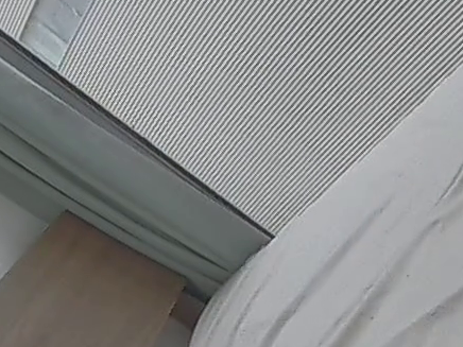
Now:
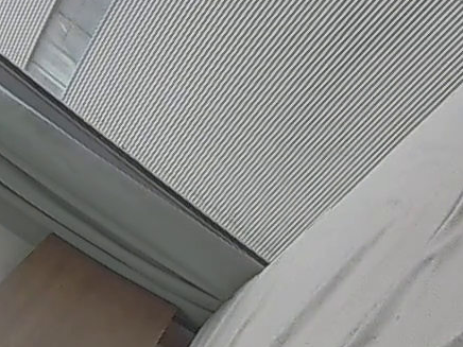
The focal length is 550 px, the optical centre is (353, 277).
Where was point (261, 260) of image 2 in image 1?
[267, 232]
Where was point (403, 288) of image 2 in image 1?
[411, 249]
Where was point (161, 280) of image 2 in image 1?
[173, 253]
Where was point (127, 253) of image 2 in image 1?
[140, 227]
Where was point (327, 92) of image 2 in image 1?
[331, 72]
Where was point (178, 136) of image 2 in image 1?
[188, 114]
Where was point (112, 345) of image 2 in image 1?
[127, 315]
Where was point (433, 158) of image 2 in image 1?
[434, 134]
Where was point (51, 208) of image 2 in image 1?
[66, 186]
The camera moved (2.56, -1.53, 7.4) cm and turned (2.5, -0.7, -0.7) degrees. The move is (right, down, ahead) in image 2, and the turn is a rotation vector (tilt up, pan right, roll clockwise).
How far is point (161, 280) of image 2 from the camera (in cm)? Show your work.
Same point in image 1: (173, 253)
Lens distortion: too large to triangulate
Depth by eye ≈ 134.6 cm
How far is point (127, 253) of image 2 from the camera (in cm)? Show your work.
Same point in image 1: (140, 227)
Lens distortion: too large to triangulate
Depth by eye ≈ 130.5 cm
